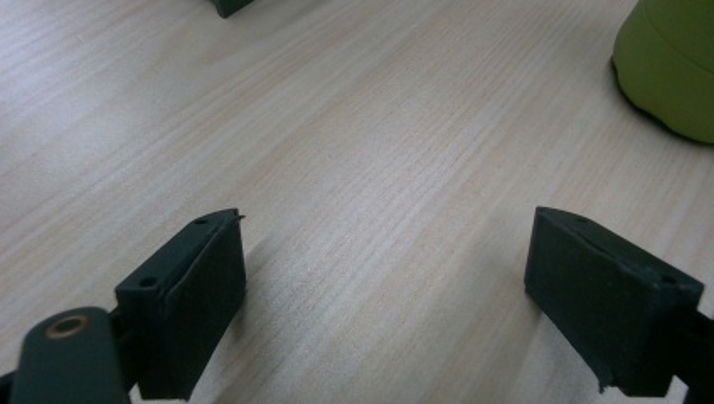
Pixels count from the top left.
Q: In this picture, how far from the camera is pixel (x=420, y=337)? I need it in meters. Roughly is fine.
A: About 0.10 meters from the camera.
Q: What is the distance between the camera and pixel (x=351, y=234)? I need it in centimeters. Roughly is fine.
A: The camera is 11 centimeters from pixel (x=351, y=234).
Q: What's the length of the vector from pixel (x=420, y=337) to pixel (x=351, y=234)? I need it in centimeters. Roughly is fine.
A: Around 4 centimeters, point to point.
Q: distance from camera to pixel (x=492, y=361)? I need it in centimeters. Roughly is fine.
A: Depth: 10 centimeters.
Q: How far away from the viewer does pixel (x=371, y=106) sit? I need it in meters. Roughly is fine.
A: Approximately 0.14 meters.
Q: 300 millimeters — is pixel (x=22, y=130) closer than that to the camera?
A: yes
